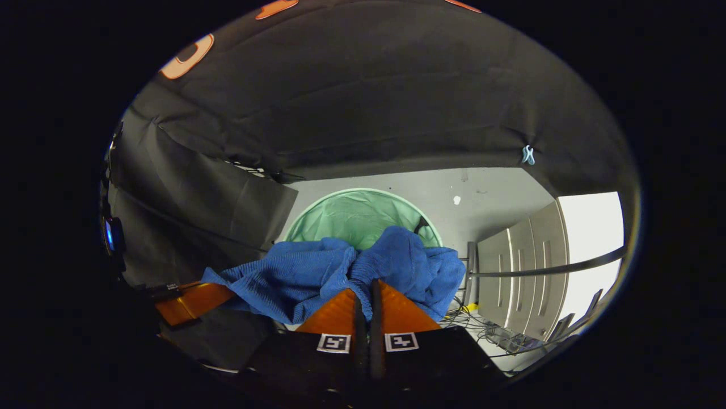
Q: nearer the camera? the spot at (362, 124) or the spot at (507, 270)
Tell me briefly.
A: The spot at (507, 270), it seems.
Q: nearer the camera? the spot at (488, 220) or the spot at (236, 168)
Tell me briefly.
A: The spot at (236, 168), it seems.
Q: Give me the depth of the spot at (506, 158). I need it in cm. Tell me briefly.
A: Close to 85.0 cm.
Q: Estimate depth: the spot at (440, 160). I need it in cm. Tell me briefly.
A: Roughly 91.7 cm.
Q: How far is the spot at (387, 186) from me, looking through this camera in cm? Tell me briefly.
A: 105.2 cm.
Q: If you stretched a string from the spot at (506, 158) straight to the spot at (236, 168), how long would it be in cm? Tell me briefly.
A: About 153.6 cm.
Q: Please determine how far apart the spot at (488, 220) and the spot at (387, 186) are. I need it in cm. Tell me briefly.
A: Estimated: 63.2 cm.
